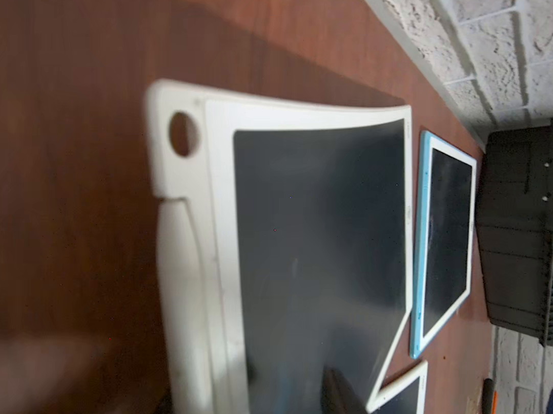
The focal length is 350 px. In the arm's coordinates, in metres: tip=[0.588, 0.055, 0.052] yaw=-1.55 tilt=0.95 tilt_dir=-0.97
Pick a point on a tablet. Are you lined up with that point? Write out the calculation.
Tablet: at (446, 176)
Spot straight below the gripper: (247, 375)
Gap right in the image ≈ 0.320 m
Gap up in the image ≈ 0.059 m
Image right, in the arm's axes = (cos(yaw), sin(yaw)) = (cos(-1.55), sin(-1.55)) = (0.021, -1.000)
Image up, in the arm's axes = (-sin(yaw), cos(yaw)) = (1.000, 0.021)
Move = gap right × image right + gap up × image up = 0.320 × (0.021, -1.000) + 0.059 × (1.000, 0.021) = (0.066, -0.319) m
Goal = tip + move = (0.588, 0.055) + (0.066, -0.319) = (0.654, -0.264) m
Distance to move = √(0.066² + (-0.319)²) = 0.326 m
Lined up (within 0.02 m)? 0.326 ≥ 0.02, so no
